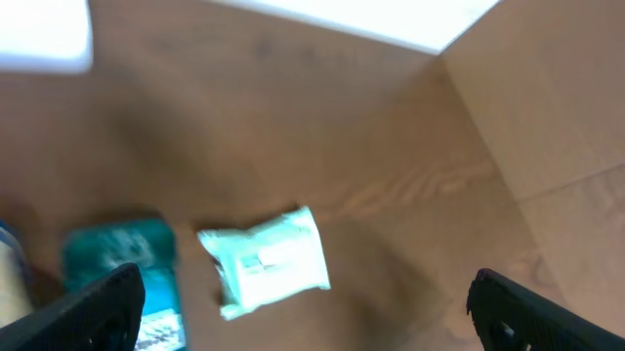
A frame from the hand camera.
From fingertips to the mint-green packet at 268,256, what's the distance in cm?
21.1 centimeters from the fingertips.

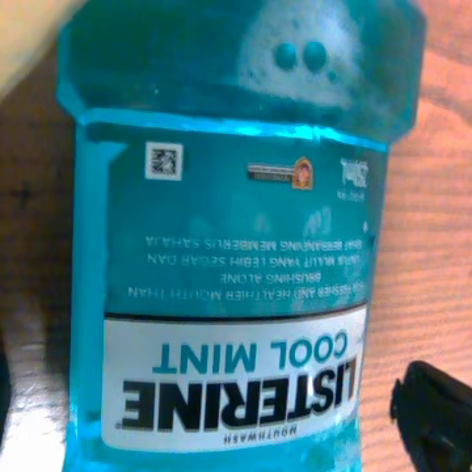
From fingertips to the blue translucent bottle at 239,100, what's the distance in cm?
6.2 centimeters from the fingertips.

